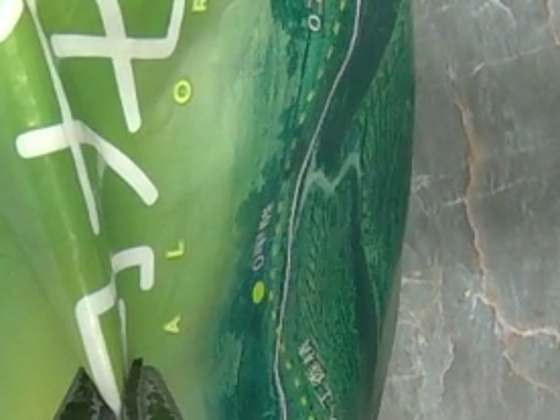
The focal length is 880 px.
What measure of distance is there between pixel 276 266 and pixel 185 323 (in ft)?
0.107

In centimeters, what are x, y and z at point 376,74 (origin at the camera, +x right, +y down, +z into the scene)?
(2.3, -3.4, 23.0)

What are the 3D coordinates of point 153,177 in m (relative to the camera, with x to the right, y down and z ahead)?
(-0.022, -0.005, 0.149)

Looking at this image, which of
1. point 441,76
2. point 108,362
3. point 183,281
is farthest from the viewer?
point 441,76

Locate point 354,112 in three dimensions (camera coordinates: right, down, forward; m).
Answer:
(0.016, -0.023, 0.213)

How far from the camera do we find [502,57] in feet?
0.974

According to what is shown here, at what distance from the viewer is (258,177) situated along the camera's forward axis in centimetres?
17.4

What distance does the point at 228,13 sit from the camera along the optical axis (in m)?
0.161

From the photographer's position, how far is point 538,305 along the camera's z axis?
12.35 inches

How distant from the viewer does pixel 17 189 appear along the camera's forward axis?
11.8cm

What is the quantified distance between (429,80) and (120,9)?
7.07 inches

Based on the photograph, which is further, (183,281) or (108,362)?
(183,281)

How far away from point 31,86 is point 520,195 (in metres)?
0.221

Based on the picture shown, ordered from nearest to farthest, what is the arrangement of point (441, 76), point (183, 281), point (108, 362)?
1. point (108, 362)
2. point (183, 281)
3. point (441, 76)

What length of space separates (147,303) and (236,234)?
0.028m

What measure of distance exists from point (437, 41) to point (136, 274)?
18.1cm

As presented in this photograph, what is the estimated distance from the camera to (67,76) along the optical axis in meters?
0.127

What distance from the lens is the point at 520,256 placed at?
1.019ft

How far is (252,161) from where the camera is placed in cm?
17.2

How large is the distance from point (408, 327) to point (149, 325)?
18.8 centimetres

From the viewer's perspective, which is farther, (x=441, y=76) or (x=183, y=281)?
(x=441, y=76)

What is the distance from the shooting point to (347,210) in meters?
0.216
